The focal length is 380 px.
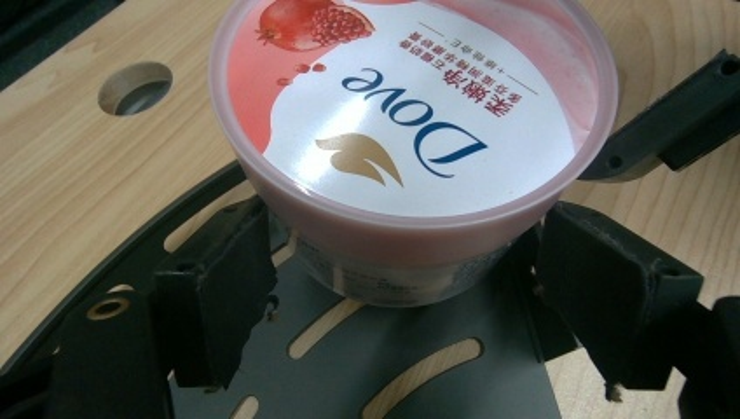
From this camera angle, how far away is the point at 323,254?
0.279ft

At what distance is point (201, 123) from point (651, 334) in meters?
0.238

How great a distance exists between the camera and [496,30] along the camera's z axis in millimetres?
86

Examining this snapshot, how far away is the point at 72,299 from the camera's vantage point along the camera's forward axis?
0.444 feet

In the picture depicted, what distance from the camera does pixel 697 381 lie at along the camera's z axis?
0.053 m

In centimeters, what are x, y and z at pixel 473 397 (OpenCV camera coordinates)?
(4.1, 7.4, 14.9)

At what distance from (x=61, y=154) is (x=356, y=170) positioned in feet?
0.803

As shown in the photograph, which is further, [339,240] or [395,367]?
[395,367]

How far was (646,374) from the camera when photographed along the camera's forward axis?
65 millimetres

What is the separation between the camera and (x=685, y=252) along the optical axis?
172 millimetres

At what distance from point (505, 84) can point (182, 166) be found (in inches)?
7.59

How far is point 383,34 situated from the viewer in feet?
0.282

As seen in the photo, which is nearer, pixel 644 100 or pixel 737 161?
pixel 737 161

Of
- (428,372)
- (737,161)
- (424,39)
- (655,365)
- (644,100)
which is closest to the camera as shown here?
(655,365)

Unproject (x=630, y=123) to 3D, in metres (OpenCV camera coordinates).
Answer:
(0.062, -0.021, 0.089)

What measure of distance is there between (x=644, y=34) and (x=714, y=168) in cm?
10.4

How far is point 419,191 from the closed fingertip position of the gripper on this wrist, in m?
0.047

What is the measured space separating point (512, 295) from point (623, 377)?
0.101 m

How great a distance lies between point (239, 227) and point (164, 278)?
2.0 cm

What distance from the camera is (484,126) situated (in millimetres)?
75

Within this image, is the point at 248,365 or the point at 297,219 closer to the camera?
the point at 297,219

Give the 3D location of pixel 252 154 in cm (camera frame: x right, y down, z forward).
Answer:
(-2.2, -1.0, 7.2)

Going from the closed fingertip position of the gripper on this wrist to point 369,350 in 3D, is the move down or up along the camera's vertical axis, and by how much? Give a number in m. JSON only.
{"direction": "down", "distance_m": 0.052}

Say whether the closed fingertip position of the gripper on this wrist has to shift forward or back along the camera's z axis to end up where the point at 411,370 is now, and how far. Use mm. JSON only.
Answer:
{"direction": "forward", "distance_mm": 42}

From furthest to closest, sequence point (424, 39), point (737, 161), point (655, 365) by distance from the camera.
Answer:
point (737, 161) > point (424, 39) > point (655, 365)

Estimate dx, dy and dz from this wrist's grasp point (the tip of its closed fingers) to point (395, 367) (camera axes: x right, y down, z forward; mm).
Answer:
(1, 58, 43)

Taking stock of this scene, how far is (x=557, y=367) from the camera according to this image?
15.3 centimetres
